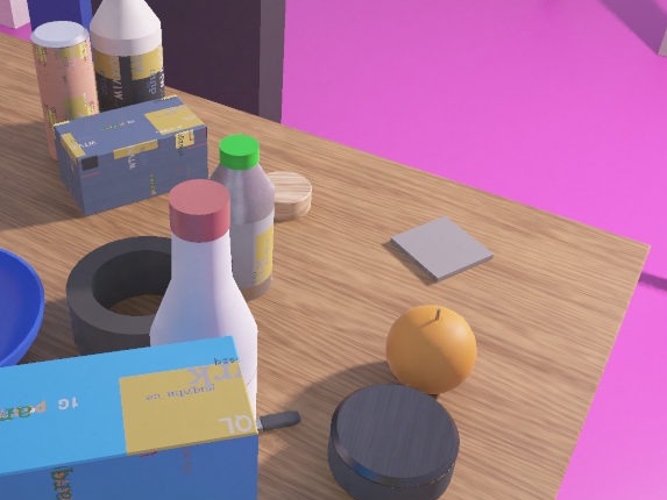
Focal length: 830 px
What distance separates the bottle at (126, 44) from the camera? (Unit: cm) Roughly is fine. Answer in JSON.

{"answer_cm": 78}

is the plug at (278, 420) nearer to camera compared to the spot at (201, 452)
Answer in JSON.

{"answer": false}

How far are the spot at (225, 315) and the bottle at (126, 44) from each other? (Unit: cm) Roughly is fine. Answer in JSON.

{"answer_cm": 44}

How far is the spot at (256, 35) from me, looking through this camera? (Unit: cm) Roughly is fine. Answer in JSON.

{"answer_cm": 207}

Compare the depth of the spot at (366, 337) and the spot at (167, 311); which is closer to the camera? Answer in JSON.

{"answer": "spot at (167, 311)"}

Camera distance of the can at (392, 447)? (Unit: cm) Roughly is fine. Answer in JSON.

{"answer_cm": 54}

What depth would a depth sensor at the camera report for the spot at (402, 236)? (Unit: cm) Roughly is fine. Answer in JSON.

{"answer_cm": 76}

